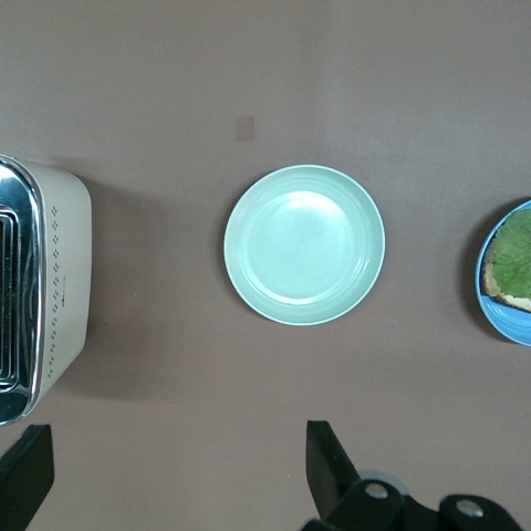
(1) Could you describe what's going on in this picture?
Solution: A plain grayish-beige surface is seen from above, with an empty pale green plate near the middle. A white and chrome toaster is partly visible on the left, and a blue plate holding bread topped with a green leaf is cut off on the right. Black gripper parts show along the bottom edge.
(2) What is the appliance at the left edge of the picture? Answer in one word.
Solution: Toaster
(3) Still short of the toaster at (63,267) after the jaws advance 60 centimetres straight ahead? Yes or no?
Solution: No.
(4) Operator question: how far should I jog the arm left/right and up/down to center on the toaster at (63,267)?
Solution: That's 13.3 centimetres to the left and 4.3 centimetres up.
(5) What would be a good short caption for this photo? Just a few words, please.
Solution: Robot's view of a tabletop breakfast setup
